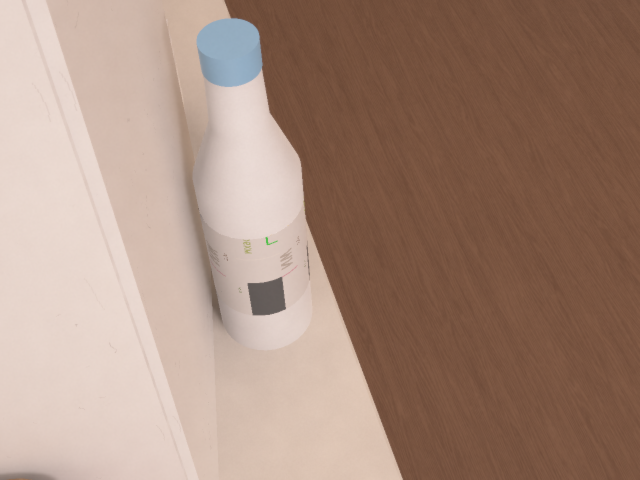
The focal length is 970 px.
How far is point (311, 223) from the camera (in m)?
1.650
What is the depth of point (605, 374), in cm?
144.9
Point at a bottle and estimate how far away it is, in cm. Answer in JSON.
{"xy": [250, 196], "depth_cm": 51.2}
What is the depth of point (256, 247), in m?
0.541
